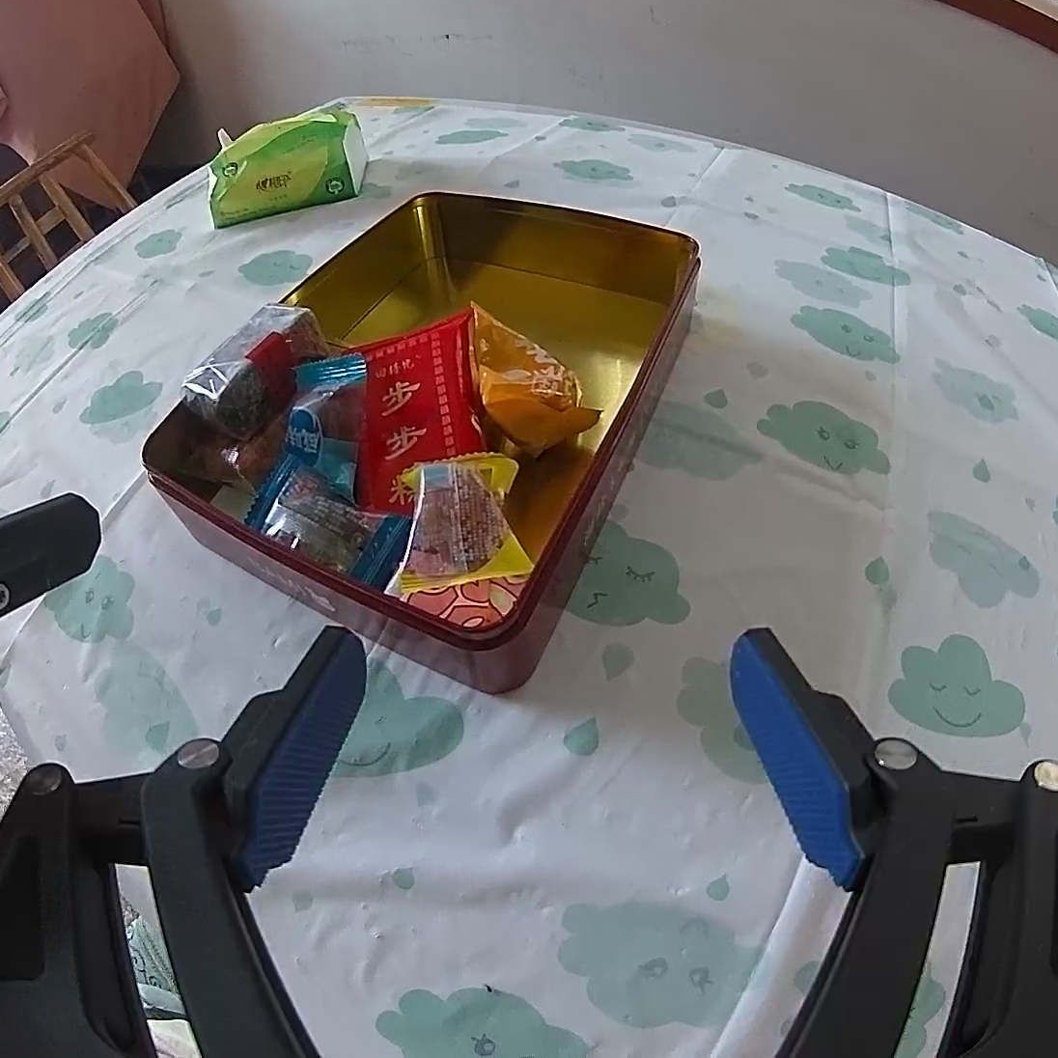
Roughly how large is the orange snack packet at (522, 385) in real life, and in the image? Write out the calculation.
Physical span ≈ 6.0 cm
Edges: (471, 328), (569, 438)
Span in the image = √((569 - 471)² + (438 - 328)²) = 147 px
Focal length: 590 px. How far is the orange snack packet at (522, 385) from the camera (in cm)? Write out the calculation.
Depth = focal length × physical span / span in the image = 590 × 6.0 / 147 = 24.1 cm
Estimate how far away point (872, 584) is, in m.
0.212
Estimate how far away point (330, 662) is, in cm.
10.0
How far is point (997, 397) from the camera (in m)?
0.280
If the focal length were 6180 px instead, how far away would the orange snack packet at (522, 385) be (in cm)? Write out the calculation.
Depth = focal length × physical span / span in the image = 6180 × 6.0 / 147 = 252.2 cm
